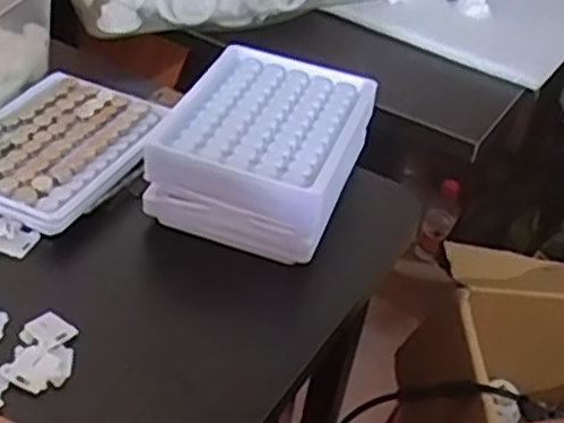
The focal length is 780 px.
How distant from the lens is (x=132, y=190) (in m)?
0.456

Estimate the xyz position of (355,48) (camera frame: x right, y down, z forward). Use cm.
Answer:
(6.2, -13.9, 66.7)

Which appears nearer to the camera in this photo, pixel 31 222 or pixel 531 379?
pixel 31 222

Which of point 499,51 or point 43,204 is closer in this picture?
point 43,204

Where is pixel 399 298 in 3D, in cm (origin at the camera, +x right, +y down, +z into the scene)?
(21.8, 16.1, 146.5)

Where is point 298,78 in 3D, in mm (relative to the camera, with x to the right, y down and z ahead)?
(10, -82, 483)

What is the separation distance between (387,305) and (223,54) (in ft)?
3.366

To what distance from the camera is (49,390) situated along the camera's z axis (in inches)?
13.52

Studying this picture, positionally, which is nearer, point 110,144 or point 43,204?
point 43,204

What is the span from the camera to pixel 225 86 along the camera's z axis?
1.538 ft

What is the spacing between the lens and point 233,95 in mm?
462

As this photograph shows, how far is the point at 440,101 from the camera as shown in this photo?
0.663 m

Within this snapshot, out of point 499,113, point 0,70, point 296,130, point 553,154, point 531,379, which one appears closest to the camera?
point 296,130

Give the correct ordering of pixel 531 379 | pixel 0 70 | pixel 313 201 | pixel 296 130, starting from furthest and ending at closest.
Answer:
1. pixel 531 379
2. pixel 0 70
3. pixel 296 130
4. pixel 313 201

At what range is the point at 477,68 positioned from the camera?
0.619 metres

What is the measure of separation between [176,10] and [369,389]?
97.6 centimetres

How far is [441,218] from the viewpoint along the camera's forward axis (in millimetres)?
1534

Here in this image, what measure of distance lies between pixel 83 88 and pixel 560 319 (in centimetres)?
45.4

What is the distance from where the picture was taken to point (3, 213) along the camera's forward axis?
418 millimetres

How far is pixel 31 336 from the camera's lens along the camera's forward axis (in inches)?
14.15

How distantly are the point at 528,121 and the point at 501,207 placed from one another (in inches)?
10.76

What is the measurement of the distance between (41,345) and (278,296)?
0.156 metres

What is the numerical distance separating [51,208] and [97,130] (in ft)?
0.248
